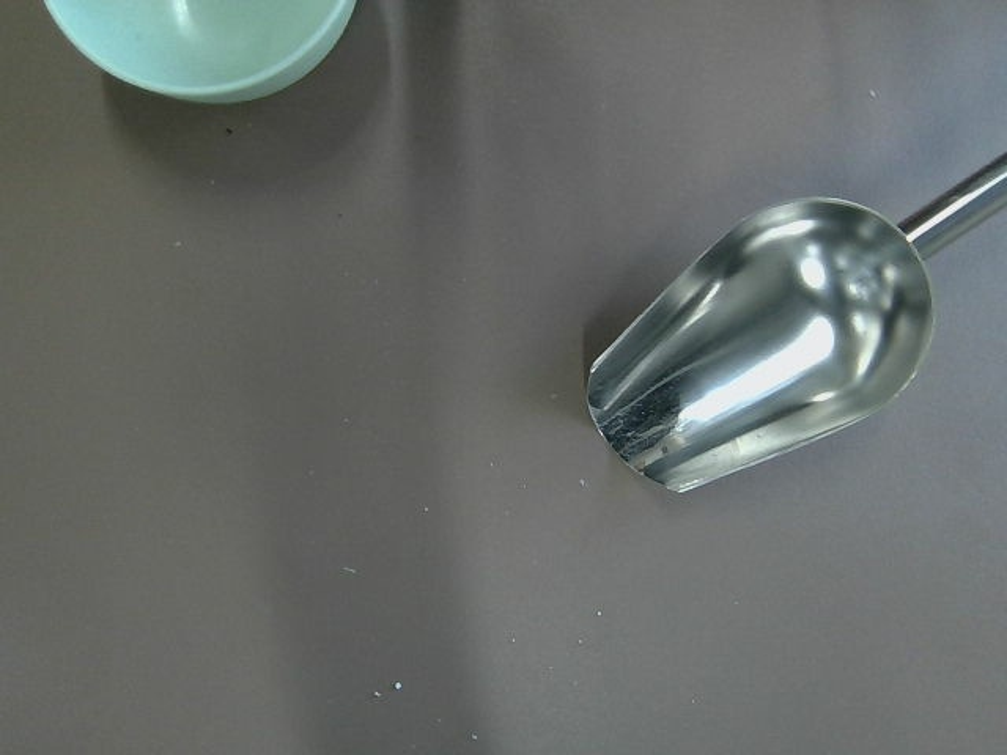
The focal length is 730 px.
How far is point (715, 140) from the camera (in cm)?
33.9
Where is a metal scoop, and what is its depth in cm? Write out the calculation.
Pixel: (798, 326)
Endpoints: (766, 210), (857, 421)
Apparent size = √((857 - 766)² + (421 - 210)²) = 230 px
Real size ≈ 10.0 cm
Depth = focal length · real size / apparent size = 730 · 10.0 / 230 = 31.7 cm
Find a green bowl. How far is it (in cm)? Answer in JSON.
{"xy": [200, 51], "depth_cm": 33.4}
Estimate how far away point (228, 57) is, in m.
0.34
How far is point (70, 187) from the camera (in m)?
0.34
